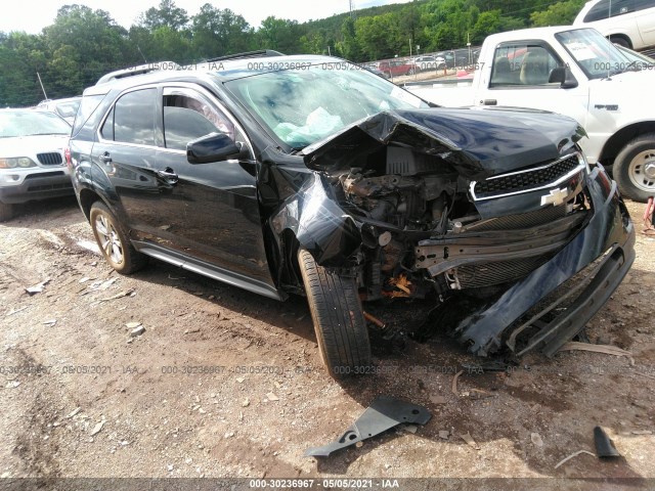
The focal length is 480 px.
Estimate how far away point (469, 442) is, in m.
2.312
